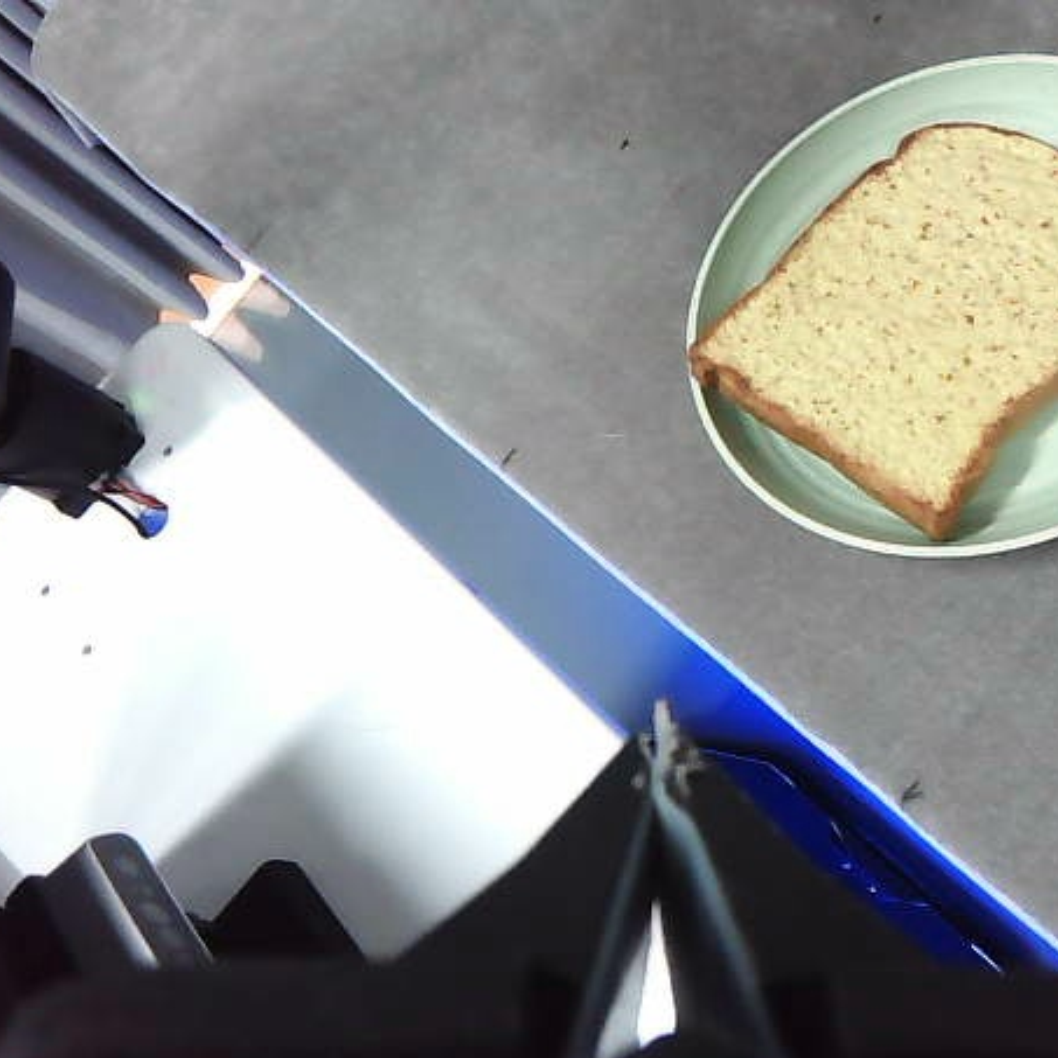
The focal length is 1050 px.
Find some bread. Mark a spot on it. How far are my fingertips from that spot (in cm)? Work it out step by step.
Where the fingertips would meet: at (660, 760), depth ≈ 13.4 cm
Bread: at (956, 286), depth ≈ 36.9 cm
Forward = object depth - fingertip depth = 36.9 - 13.4 = 23.5 cm
Right of the fingertips ≈ 10.3 cm
Down from the fingertips ≈ -12.1 cm
Distance = √(forward² + right² + down²) = √(23.5² + 10.3² + (-12.1)²) = 28.4 cm
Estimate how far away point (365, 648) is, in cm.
44.4
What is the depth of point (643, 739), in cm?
12.8
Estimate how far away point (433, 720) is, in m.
0.42
